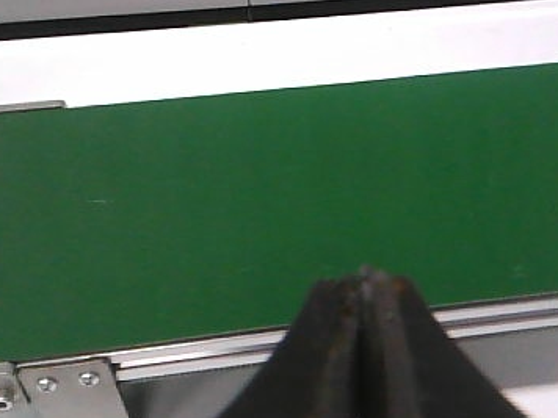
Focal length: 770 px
(1) Does the spot at 419,85 fall at a range of less than 0.24 meters from the camera? Answer yes or no.
Solution: No
(2) I wonder if the spot at 199,376 is further away from the camera than the spot at 121,83. Answer yes or no.
Solution: No
(3) Estimate the true distance between the spot at 419,85 and the spot at 199,376. (in meters) Just the number.
Solution: 0.19
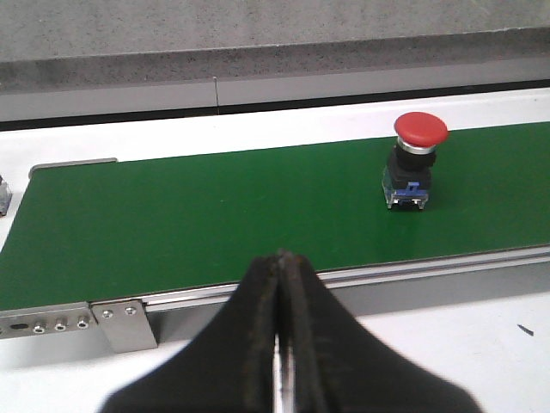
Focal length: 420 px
(4) Does the spot at 4,150 fall at a range of less than 1 meter from the camera? Answer yes or no.
Solution: Yes
(5) I wonder if the spot at 496,221 is further away from the camera than the spot at 316,53. Answer yes or no.
Solution: No
(6) Estimate the true distance between the spot at 76,367 and the spot at 253,254. (in meters) Just the number.
Solution: 0.16
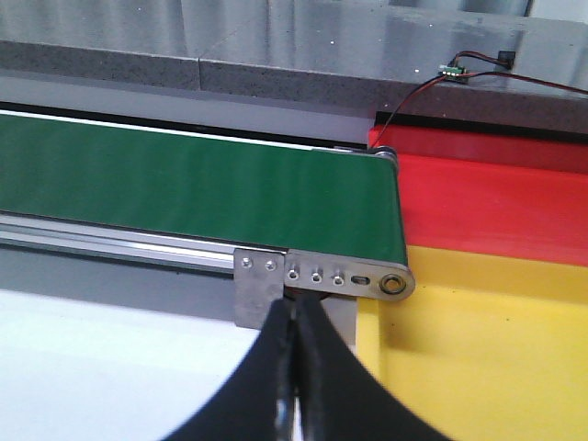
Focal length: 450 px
(7) Does the spot at 378,396 fall at a range of less than 0.1 meters from the camera? Answer yes or no.
Solution: Yes
(8) I wonder if the spot at 313,294 is further away from the camera than the spot at 179,62. Answer yes or no.
Solution: No
(9) Estimate the true distance between the spot at 424,171 and the spot at 313,294. (in meters) Just the number.
Solution: 0.29
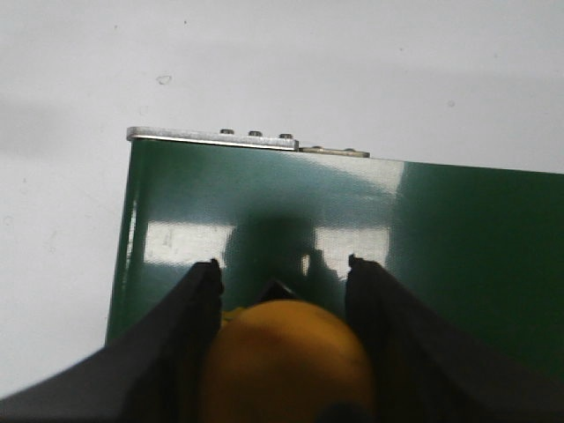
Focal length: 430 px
(10) Does the spot at 339,189 fall at a range of less than 0.3 meters from the camera? Answer yes or no.
Solution: Yes
(11) I wonder if the spot at 419,366 is further away from the camera than the spot at 196,178. Answer yes or no.
Solution: No
(12) Estimate the true distance between the spot at 99,87 and the spot at 196,178. (in meters) Just the number.
Solution: 0.12
